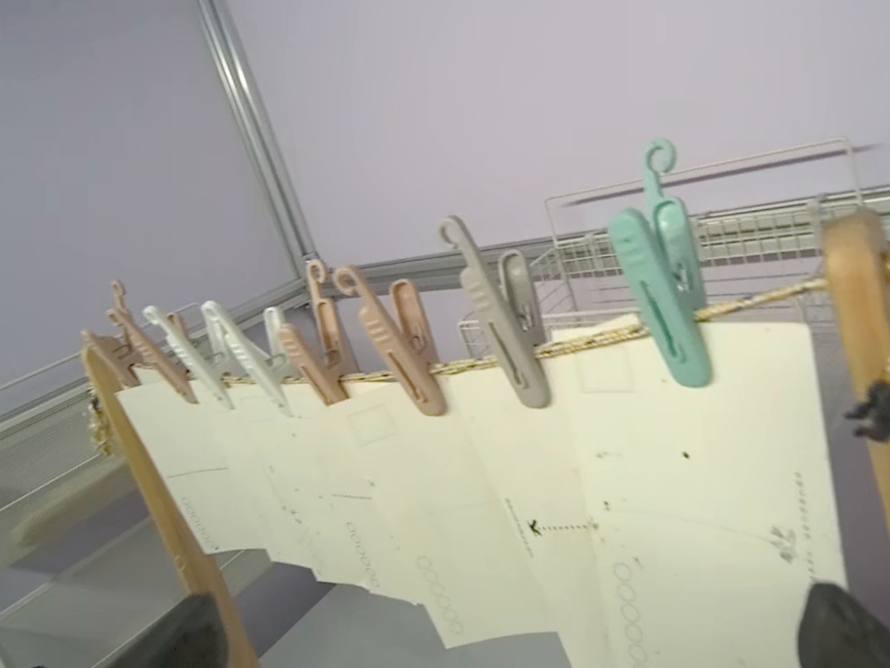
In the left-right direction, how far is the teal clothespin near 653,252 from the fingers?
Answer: I need to move sideways to line up with the teal clothespin near 653,252, and the move is 45 millimeters to the right.
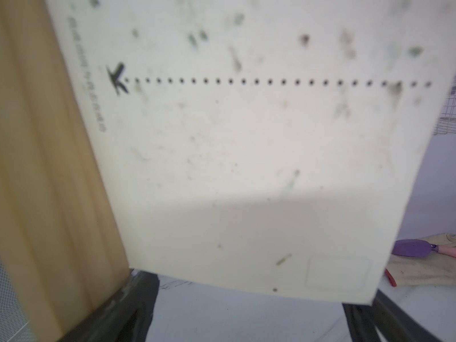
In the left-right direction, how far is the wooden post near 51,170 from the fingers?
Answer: I need to move sideways to line up with the wooden post near 51,170, and the move is 64 millimeters to the left.
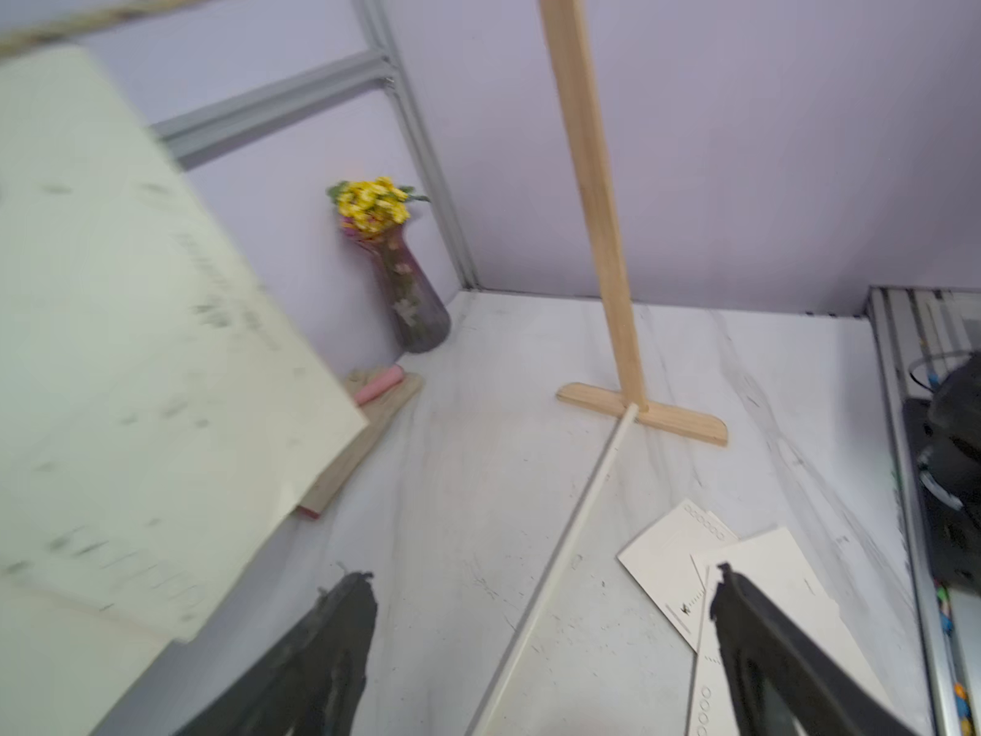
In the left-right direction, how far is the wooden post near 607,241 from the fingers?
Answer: I need to move sideways to line up with the wooden post near 607,241, and the move is 52 millimeters to the right.
